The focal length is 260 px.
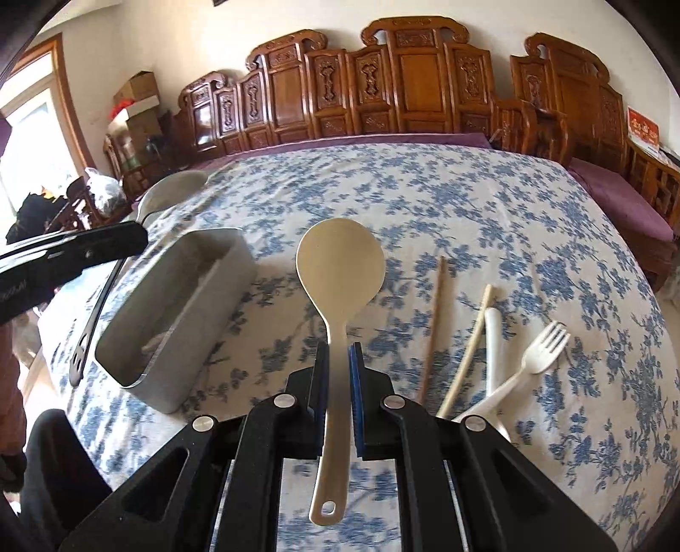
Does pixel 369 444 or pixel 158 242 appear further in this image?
pixel 158 242

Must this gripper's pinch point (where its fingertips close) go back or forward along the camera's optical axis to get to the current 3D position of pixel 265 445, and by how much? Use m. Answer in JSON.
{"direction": "back", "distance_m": 0.072}

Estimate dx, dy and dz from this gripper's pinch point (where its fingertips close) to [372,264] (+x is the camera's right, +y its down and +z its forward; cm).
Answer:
(1.9, -5.0, 2.8)

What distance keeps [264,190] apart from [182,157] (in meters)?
1.74

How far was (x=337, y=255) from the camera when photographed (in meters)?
0.15

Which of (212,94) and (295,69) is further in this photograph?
(212,94)

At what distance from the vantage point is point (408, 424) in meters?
0.07

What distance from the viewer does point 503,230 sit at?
27.5cm

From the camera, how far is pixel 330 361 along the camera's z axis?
0.12m

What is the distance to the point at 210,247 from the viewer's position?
0.31m

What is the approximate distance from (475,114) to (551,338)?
117.9 cm

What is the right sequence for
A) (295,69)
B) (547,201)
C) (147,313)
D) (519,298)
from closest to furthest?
1. (519,298)
2. (147,313)
3. (547,201)
4. (295,69)

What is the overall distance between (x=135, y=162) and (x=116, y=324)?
190.9cm

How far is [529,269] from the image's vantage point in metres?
0.23

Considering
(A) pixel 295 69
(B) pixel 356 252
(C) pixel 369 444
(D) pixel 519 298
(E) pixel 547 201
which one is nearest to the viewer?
(C) pixel 369 444

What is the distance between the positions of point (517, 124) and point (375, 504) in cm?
93.7

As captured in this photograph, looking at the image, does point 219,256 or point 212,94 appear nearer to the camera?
point 219,256

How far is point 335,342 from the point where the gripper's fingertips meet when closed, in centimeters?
0.9

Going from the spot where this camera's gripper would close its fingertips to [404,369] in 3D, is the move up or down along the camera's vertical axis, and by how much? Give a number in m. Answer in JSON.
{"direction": "down", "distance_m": 0.025}

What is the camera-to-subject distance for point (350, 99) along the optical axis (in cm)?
104.6

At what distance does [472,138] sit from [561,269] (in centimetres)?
95.4

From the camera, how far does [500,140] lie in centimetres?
75.6

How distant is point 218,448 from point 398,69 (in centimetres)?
137.8

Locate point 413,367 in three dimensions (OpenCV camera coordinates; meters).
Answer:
(0.056, 0.060, 0.184)

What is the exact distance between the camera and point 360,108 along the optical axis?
105.8 cm

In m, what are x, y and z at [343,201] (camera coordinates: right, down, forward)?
(0.007, -0.130, 0.382)

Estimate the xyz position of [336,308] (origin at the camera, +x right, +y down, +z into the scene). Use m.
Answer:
(-0.001, 0.012, 0.144)
